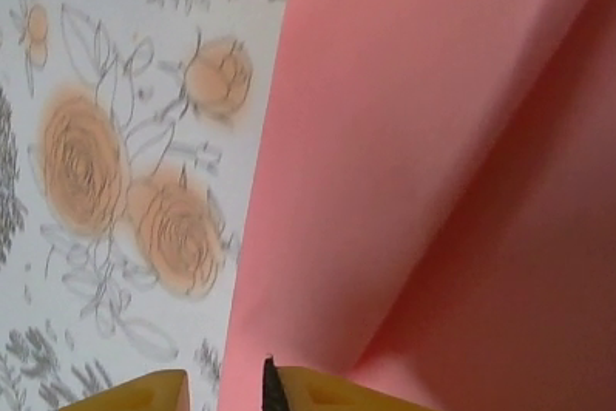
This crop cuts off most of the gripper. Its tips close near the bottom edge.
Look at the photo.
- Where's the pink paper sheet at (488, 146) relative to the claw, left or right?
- right
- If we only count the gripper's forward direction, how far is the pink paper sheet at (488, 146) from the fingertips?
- 1.4 cm
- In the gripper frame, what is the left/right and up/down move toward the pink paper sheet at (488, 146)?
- right by 3.9 cm / up by 3.6 cm
